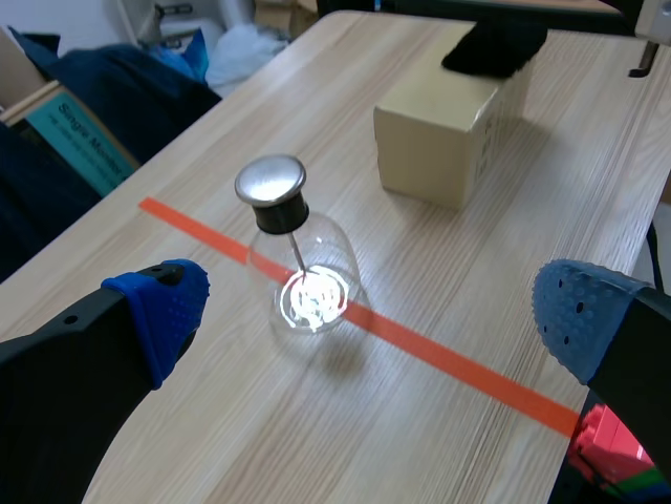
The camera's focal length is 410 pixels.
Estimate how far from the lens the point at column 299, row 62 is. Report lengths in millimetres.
678mm or so.
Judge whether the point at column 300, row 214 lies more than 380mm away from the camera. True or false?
false
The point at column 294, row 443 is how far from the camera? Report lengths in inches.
I'd estimate 12.7in.
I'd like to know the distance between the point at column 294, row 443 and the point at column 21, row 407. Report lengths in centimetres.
About 28.7cm, straight-line.
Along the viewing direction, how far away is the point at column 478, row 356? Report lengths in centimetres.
Estimated at 33.5cm.
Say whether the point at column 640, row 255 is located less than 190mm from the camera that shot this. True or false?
false
